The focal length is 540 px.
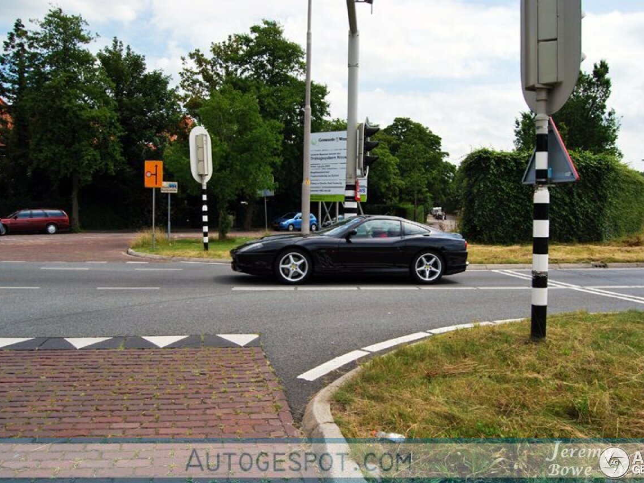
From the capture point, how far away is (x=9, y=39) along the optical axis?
3627cm

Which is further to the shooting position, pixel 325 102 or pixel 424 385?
pixel 325 102

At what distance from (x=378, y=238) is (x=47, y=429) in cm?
764

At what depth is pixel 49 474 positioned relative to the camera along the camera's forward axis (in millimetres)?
2999

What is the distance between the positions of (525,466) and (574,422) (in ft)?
2.51

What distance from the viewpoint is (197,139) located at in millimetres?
17523

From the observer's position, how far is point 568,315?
6.77 metres

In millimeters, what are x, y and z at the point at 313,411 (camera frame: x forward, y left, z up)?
(3785, 61, -1190)

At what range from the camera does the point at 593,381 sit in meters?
4.07

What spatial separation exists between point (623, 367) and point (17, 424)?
456 cm

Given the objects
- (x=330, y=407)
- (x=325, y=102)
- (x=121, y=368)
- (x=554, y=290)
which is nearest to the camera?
(x=330, y=407)

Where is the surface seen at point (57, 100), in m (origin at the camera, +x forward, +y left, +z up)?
(33.68, 16.50, 8.81)

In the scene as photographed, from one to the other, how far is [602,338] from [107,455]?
15.1 ft

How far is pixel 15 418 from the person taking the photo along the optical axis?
12.4 ft

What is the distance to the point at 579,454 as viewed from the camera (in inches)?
119

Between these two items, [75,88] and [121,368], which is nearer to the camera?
[121,368]

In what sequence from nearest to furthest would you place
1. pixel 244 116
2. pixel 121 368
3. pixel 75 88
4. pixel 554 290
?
pixel 121 368
pixel 554 290
pixel 244 116
pixel 75 88

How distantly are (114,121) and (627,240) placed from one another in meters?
30.5

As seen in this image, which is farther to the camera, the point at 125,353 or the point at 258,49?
the point at 258,49

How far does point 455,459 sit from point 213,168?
2019 cm

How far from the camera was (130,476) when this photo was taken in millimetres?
2988

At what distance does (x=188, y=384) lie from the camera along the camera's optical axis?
14.7ft

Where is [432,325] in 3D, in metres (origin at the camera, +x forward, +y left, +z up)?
(6.92, -1.42, -1.08)
